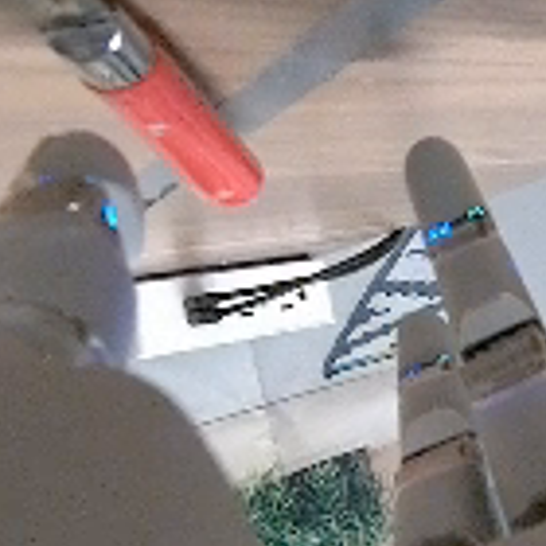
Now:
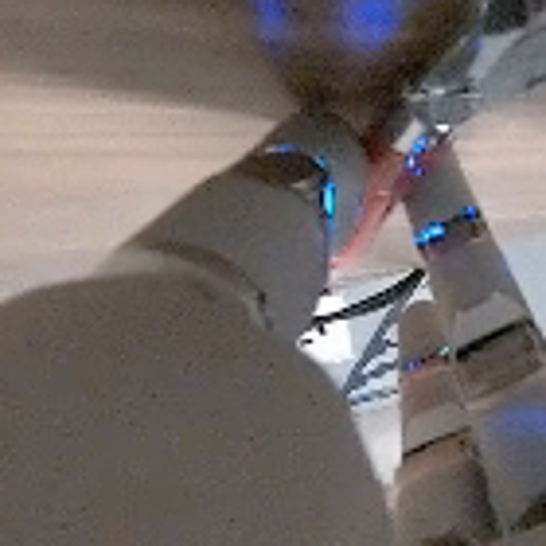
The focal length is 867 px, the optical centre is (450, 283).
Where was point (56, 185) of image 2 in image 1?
[2, 108]
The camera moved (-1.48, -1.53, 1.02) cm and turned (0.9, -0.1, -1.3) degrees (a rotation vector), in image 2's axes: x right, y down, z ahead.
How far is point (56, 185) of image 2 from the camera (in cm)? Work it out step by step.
Match in image 1: (2, 108)
Lens distortion: small, but non-square pixels can throw off triangulation
Depth ≈ 17.3 cm
